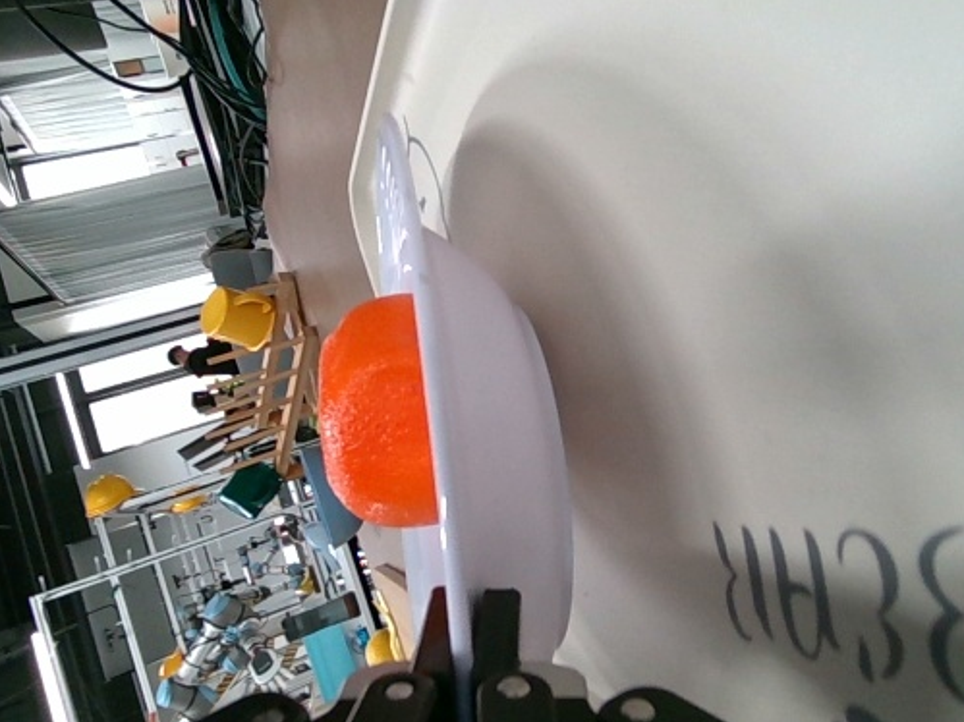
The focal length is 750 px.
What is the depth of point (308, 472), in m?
0.915
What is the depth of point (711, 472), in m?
0.171
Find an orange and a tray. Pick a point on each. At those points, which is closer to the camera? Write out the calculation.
Orange: at (381, 408), depth ≈ 21.0 cm
Tray: at (829, 180), depth ≈ 11.5 cm
Depths: 11.5 < 21.0
Closer to the camera: tray
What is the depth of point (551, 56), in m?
0.183
